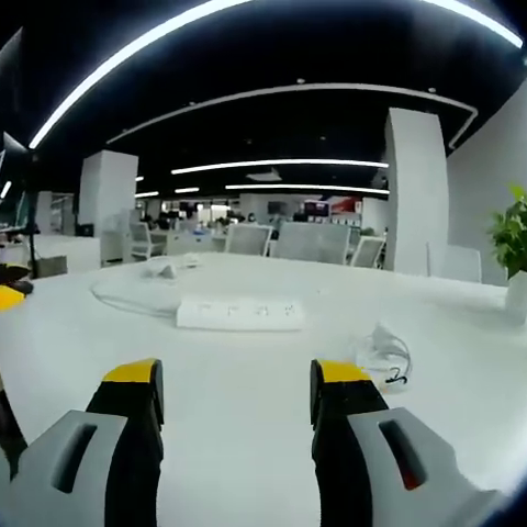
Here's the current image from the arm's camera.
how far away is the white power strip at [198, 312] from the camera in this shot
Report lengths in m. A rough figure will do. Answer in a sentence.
In camera coordinates, the white power strip at [198, 312] has a depth of 0.35m.

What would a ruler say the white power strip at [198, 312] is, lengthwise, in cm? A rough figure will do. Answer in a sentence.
The longest measurement of the white power strip at [198, 312] is around 20cm.

